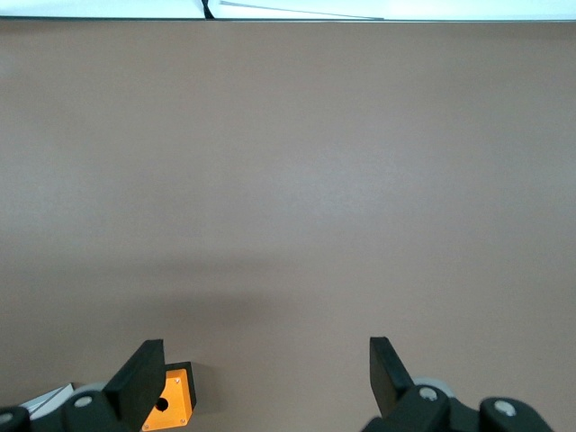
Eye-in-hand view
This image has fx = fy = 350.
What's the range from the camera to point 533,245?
Depth: 0.609 m.
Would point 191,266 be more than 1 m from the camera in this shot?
Nope
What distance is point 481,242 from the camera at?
Somewhere near 0.609 m.
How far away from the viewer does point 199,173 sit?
Point 199,173 sits about 0.602 m away.
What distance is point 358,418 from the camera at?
Estimated at 0.617 m.
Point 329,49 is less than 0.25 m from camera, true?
Nope
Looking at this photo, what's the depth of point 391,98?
Maybe 0.600 m.
